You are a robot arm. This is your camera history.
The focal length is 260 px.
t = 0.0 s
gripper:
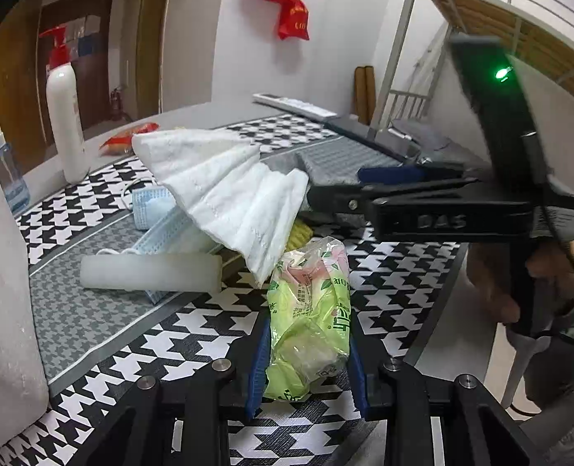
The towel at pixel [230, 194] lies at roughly 129 millimetres from the camera.
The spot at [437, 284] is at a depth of 177 millimetres.
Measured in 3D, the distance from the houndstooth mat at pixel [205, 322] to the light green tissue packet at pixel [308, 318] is 69 millimetres.
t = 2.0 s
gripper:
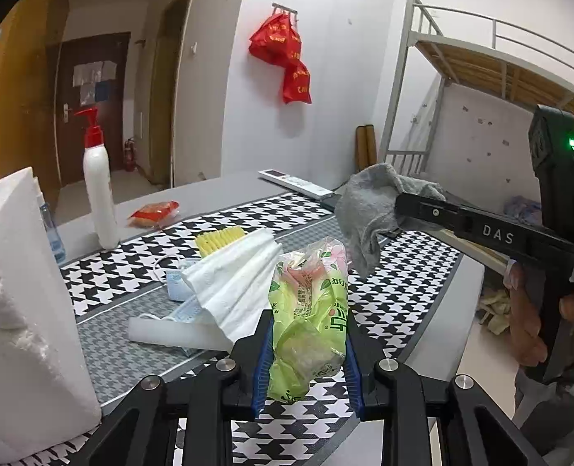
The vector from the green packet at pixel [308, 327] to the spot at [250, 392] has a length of 36 millimetres.
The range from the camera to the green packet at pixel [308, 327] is 95 millimetres.
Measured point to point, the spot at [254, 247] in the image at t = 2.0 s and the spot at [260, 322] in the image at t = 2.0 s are 146 millimetres apart.
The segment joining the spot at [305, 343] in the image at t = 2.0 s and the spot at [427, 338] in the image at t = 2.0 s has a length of 213 millimetres.
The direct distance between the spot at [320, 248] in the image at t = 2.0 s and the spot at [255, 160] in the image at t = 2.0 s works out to 1518 millimetres.
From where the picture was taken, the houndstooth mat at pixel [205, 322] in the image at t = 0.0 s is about 136 millimetres away.
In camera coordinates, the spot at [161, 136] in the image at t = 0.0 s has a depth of 113 millimetres.
